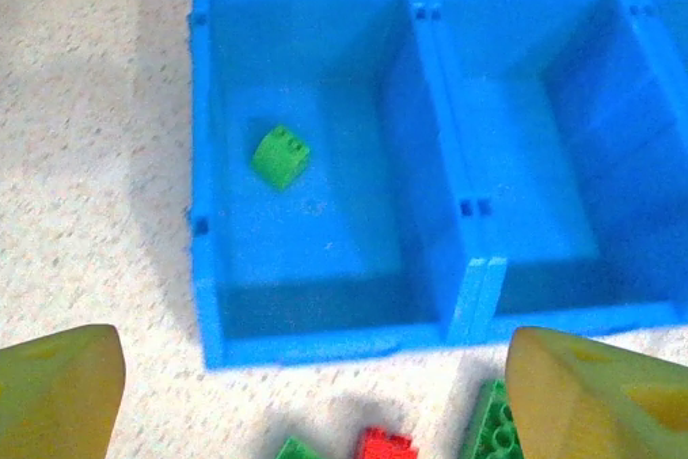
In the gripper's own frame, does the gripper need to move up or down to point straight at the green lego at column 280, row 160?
Down.
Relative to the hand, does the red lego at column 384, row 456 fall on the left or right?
Right.
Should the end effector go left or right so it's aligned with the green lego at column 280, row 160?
Left.
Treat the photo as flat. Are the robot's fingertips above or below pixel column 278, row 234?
Below.
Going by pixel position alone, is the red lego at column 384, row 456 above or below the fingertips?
Below.
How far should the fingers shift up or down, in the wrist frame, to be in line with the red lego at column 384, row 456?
Down: 8.6 inches.
